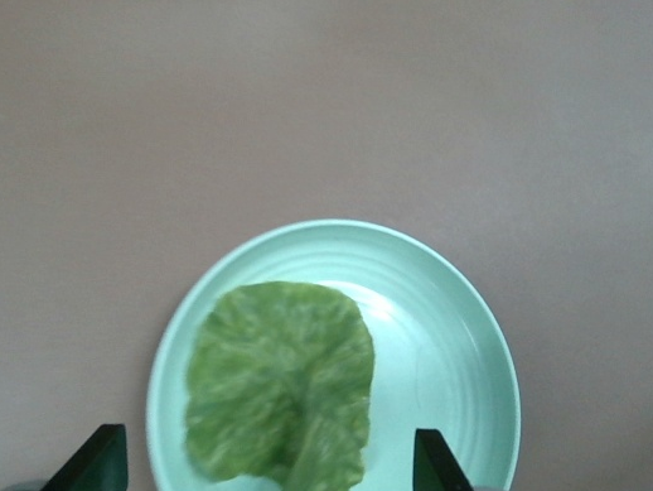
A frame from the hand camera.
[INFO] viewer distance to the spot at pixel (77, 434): 23.5 centimeters.
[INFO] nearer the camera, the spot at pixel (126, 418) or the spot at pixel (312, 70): The spot at pixel (126, 418).
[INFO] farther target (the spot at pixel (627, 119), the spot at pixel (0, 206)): The spot at pixel (627, 119).
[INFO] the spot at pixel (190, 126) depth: 29.1 centimeters.
